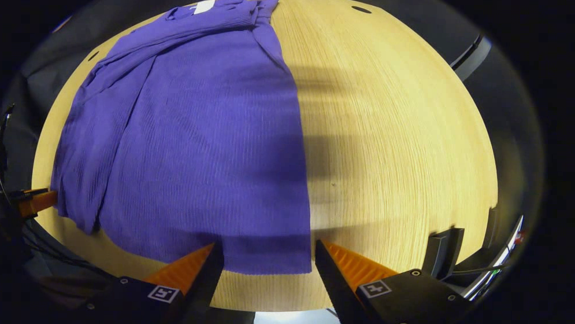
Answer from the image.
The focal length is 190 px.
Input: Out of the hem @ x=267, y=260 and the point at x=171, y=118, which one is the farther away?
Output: the point at x=171, y=118
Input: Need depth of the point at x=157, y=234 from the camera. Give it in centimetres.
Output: about 11.9 centimetres
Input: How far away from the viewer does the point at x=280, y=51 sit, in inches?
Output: about 7.3 inches
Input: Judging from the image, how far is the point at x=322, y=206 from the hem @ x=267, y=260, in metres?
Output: about 0.064 metres
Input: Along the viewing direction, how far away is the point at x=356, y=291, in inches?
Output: about 2.7 inches
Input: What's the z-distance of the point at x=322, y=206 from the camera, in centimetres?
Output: about 14.1 centimetres
